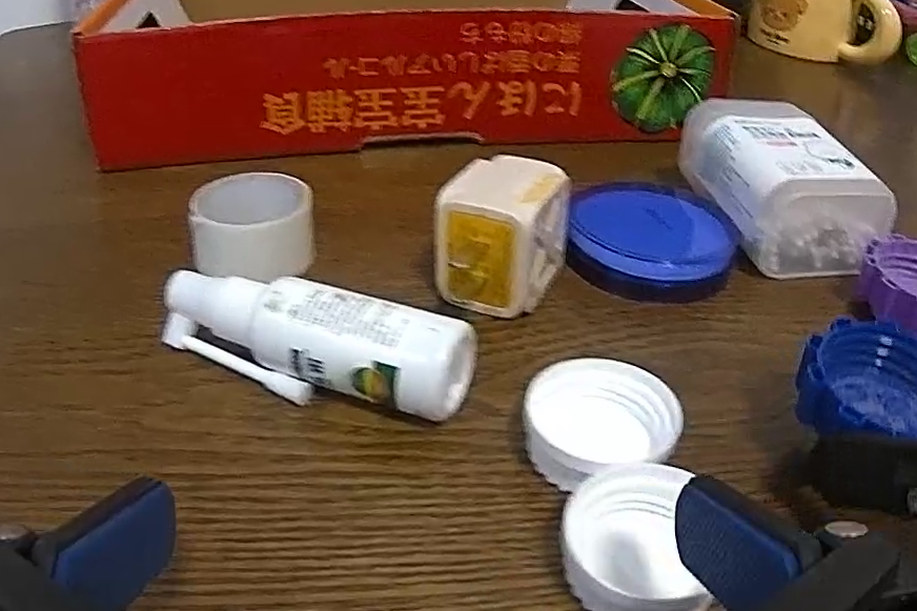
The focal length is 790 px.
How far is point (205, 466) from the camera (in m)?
0.20
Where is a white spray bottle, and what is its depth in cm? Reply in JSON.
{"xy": [338, 344], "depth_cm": 21.0}
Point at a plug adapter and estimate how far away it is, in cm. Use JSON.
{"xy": [501, 237], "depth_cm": 24.3}
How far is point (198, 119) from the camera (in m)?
0.35
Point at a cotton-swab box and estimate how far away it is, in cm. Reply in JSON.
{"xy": [785, 189], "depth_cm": 26.8}
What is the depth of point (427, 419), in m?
0.21
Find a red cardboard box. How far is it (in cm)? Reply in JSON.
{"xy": [401, 95], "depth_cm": 36.4}
